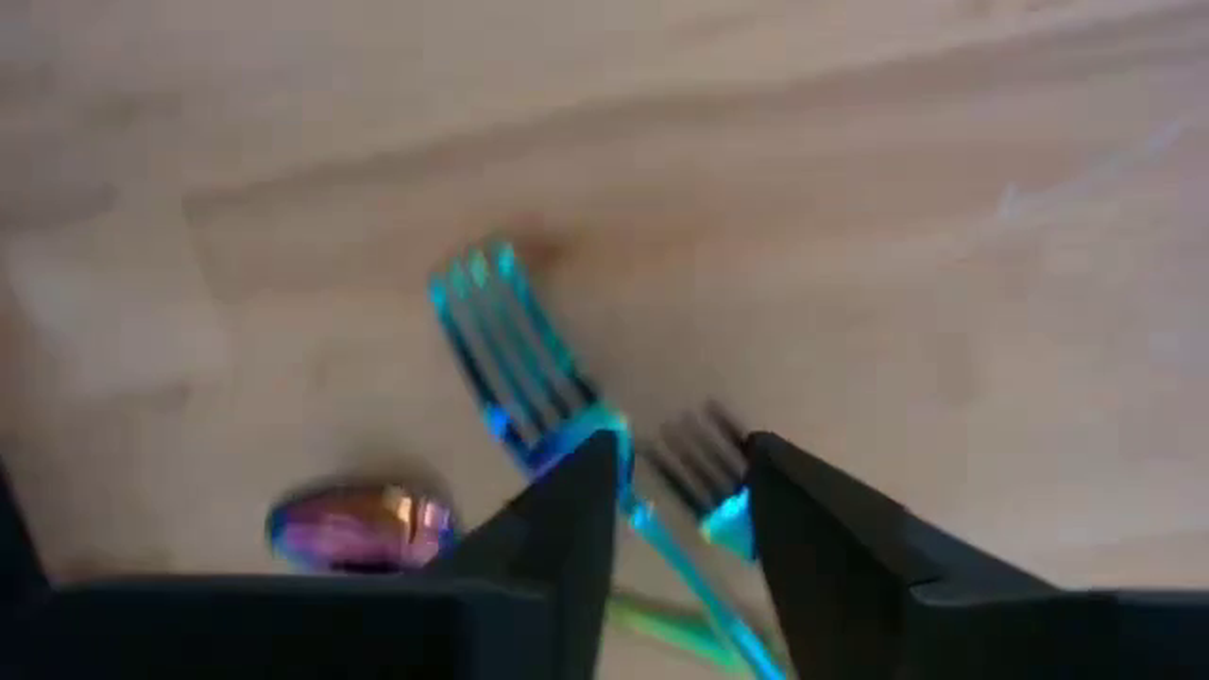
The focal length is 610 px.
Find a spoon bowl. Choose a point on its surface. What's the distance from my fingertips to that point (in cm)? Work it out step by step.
Where the fingertips would meet: pixel (667, 453), depth ≈ 11.0 cm
Spoon bowl: pixel (359, 526), depth ≈ 15.7 cm
Ahead = object depth - fingertip depth = 15.7 - 11.0 = 4.7 cm
Right of the fingertips ≈ -7.5 cm
Down from the fingertips ≈ 2.7 cm
Distance = √(ahead² + right² + down²) = √(4.7² + (-7.5)² + 2.7²) = 9.3 cm
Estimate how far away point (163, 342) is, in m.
0.159
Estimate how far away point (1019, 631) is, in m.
0.042
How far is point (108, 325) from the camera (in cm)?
15.9
